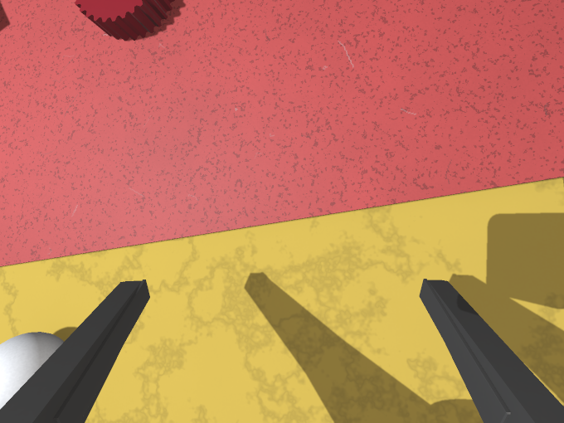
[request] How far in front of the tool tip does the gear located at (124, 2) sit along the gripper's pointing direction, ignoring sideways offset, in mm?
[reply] About 87 mm
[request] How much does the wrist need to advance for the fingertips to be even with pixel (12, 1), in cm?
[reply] About 12.4 cm
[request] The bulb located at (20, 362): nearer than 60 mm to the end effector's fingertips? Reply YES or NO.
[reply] NO
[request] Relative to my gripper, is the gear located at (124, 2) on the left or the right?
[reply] Left
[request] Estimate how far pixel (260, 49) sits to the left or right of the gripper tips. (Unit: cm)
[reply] 1.1 cm to the left
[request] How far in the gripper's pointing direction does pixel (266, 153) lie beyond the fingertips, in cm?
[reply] About 5.4 cm
